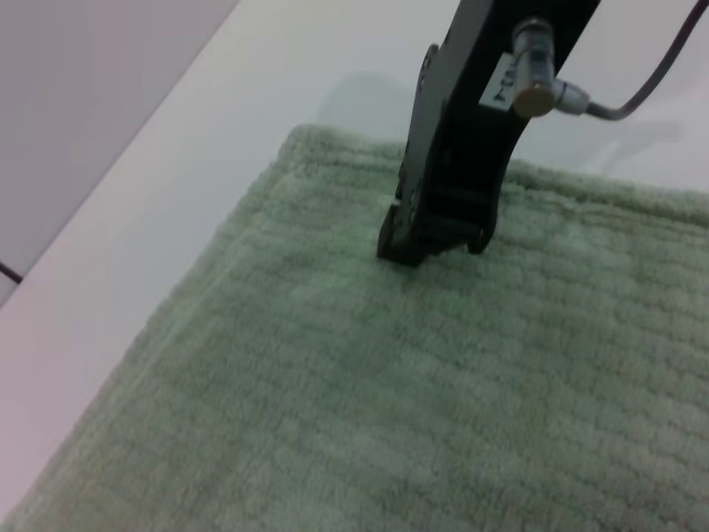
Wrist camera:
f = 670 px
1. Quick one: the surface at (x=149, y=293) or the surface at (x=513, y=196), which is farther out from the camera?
surface at (x=149, y=293)
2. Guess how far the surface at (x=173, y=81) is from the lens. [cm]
41.3
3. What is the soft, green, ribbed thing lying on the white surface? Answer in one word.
Towel
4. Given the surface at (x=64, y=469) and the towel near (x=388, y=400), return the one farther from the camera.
surface at (x=64, y=469)
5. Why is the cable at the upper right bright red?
The cable at the upper right is actually grey, not bright red.
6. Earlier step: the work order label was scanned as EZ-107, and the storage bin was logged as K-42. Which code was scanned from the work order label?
EZ-107
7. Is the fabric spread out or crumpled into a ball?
It is spread out mostly flat on the surface.
